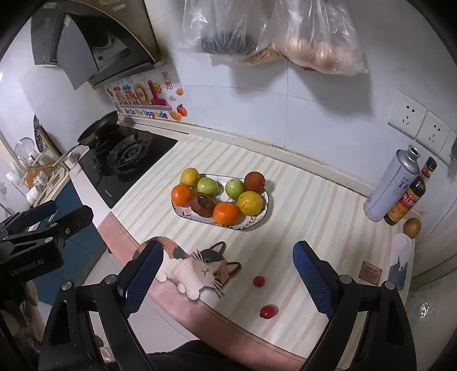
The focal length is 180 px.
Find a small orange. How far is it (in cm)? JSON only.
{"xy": [181, 193], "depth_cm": 47.3}
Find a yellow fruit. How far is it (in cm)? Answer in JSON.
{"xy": [250, 204], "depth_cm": 41.5}
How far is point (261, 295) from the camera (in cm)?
34.0
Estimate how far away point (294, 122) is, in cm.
43.3
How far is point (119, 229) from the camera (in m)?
0.503
